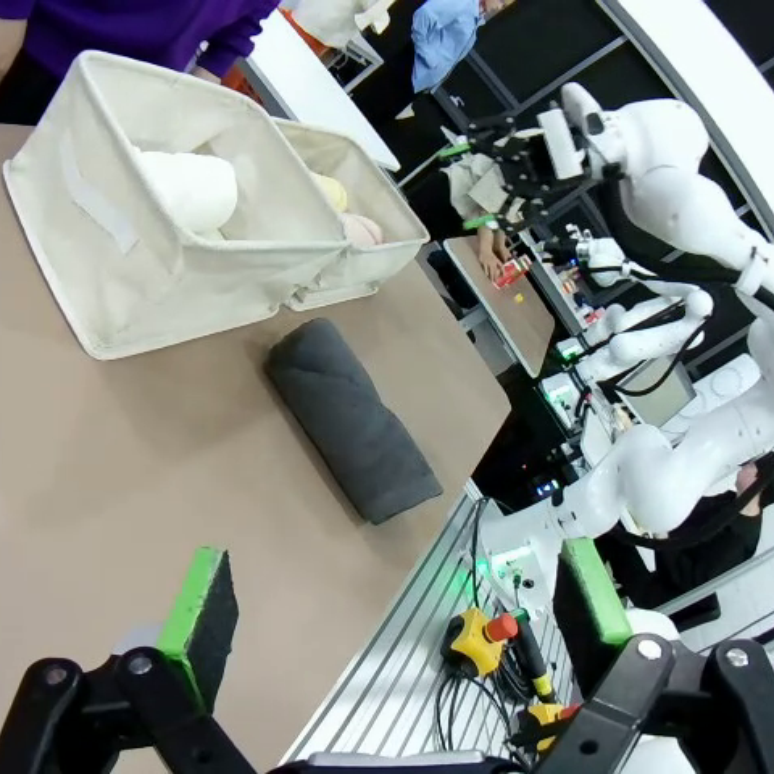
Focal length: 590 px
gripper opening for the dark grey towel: 8 centimeters
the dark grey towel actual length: 20 centimeters
